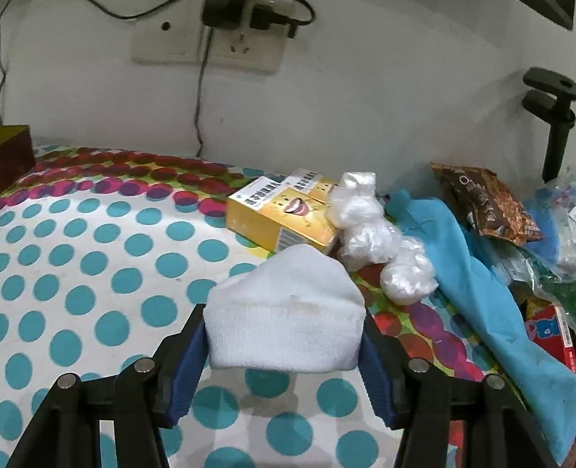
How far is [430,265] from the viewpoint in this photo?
0.196 m

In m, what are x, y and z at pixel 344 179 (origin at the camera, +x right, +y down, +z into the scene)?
(0.043, -0.041, 0.206)

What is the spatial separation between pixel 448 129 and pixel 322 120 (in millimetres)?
160

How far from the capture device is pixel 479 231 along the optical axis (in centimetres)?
22.7

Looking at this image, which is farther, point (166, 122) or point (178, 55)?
point (166, 122)

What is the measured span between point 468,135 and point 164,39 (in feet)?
1.245

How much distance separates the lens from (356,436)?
0.119 meters

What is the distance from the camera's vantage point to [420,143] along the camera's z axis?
0.305m

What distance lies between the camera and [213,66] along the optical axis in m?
0.256

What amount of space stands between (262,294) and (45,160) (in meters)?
0.371

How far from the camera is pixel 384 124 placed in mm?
295

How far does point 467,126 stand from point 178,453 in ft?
1.357

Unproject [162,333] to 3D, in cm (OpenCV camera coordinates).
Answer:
(-7.3, 5.8, 14.6)

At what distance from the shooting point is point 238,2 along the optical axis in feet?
0.619

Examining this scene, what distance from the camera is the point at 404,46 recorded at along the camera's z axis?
0.773ft

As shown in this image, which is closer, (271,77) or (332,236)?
(332,236)

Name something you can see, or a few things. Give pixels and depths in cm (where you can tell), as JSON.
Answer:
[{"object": "folded white sock", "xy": [287, 316], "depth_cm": 9.0}, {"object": "blue cloth", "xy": [483, 294], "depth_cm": 18.1}, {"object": "black clamp", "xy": [556, 120]}, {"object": "dotted cloth", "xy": [54, 294], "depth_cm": 14.0}, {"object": "yellow carton", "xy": [282, 216], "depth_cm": 21.0}, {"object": "wall socket", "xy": [214, 42], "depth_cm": 23.7}]
